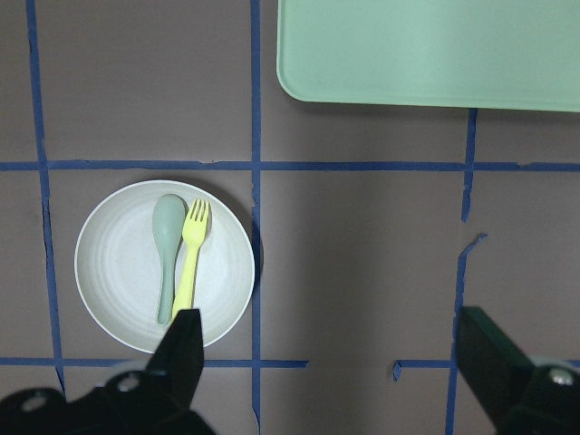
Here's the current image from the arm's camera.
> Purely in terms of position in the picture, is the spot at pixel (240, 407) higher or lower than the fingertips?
Lower
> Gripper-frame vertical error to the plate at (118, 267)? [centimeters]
8.8 centimeters down
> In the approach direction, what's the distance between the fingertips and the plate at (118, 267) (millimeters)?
314 millimeters
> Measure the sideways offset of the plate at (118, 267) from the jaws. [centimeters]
22.6 centimeters left
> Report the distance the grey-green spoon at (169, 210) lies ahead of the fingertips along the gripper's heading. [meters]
0.304 meters
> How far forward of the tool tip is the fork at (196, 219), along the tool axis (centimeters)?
30.4 centimeters
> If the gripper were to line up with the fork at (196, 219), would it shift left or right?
Left
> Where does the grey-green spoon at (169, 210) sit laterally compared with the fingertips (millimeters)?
158 millimeters left
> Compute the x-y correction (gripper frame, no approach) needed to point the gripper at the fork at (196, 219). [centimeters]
12.9 centimeters left; 2.9 centimeters down
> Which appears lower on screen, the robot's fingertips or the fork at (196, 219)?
The robot's fingertips
